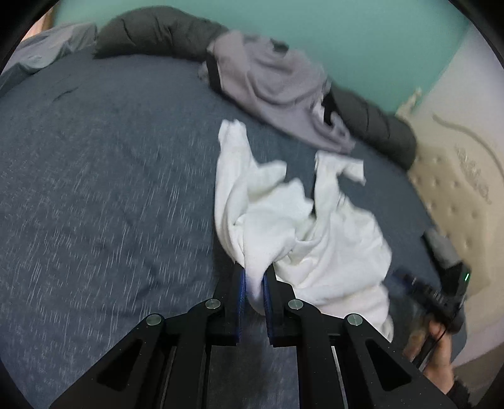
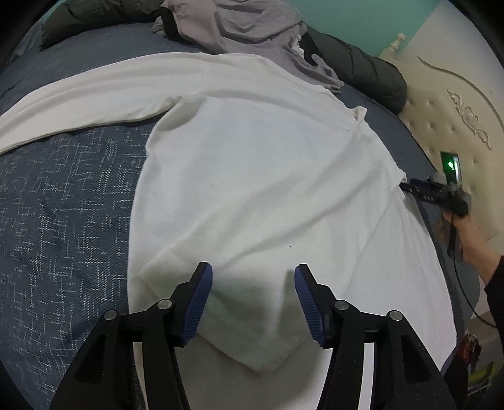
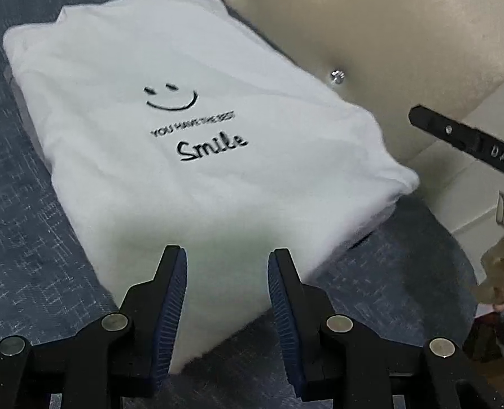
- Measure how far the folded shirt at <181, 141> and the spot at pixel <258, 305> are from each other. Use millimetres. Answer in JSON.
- {"value_mm": 95}
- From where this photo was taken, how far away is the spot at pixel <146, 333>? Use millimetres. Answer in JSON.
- {"value_mm": 69}
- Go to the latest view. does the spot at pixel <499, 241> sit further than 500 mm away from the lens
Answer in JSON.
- {"value": false}
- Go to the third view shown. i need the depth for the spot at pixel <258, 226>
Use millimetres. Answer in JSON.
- {"value_mm": 161}
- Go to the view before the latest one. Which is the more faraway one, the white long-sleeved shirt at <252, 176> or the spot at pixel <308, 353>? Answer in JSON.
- {"value": "white long-sleeved shirt at <252, 176>"}
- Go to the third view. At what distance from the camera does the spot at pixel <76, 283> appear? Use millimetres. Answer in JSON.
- {"value_mm": 211}
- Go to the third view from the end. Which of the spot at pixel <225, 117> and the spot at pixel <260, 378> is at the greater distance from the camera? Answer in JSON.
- {"value": "spot at pixel <225, 117>"}
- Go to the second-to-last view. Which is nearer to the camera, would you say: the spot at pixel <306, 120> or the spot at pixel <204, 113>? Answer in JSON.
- {"value": "spot at pixel <204, 113>"}
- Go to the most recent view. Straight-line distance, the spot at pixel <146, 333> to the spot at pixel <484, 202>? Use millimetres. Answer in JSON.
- {"value_mm": 430}
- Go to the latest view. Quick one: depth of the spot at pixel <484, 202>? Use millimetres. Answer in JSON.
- {"value_mm": 363}
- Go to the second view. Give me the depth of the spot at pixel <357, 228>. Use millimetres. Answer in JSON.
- {"value_mm": 168}
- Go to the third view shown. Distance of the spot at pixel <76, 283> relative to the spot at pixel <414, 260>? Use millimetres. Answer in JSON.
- {"value_mm": 317}
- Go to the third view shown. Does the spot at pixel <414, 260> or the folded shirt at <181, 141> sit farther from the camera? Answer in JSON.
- {"value": "spot at pixel <414, 260>"}
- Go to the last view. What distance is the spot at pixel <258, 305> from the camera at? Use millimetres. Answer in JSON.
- {"value_mm": 149}
